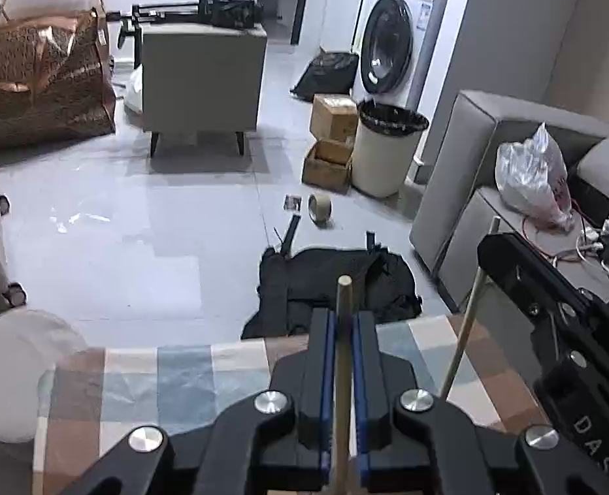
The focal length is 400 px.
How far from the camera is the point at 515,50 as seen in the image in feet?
4.07

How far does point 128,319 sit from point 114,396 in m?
0.55

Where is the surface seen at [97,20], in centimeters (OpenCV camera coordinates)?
(-85.9, -88.9, 127.8)

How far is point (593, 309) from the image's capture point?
138mm

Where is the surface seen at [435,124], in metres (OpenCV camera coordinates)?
(0.484, -0.458, 1.394)

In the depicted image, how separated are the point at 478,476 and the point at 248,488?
1.80 inches

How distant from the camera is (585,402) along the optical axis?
9.0cm

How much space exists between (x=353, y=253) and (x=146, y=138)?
3.461 feet

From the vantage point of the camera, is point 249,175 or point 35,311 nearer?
point 35,311

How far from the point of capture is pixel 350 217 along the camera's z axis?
1.31 metres

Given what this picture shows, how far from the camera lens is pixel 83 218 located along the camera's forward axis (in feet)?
3.72

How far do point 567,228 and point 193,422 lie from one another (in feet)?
2.68

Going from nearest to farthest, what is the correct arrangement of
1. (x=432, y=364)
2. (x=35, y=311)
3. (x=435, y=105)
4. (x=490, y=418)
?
(x=490, y=418), (x=432, y=364), (x=35, y=311), (x=435, y=105)

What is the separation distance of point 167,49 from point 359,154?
2.496 feet

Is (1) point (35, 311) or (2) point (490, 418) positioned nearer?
(2) point (490, 418)

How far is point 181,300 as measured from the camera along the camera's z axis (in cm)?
96.4

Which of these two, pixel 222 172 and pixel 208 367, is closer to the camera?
pixel 208 367

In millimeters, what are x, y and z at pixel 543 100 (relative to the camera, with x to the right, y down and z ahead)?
(1007, -619, 1411)

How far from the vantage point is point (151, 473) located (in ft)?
0.24

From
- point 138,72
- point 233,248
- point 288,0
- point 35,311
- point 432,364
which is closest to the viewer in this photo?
point 432,364

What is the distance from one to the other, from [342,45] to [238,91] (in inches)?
60.52

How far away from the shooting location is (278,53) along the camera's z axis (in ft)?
9.43

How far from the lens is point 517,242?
0.494 ft
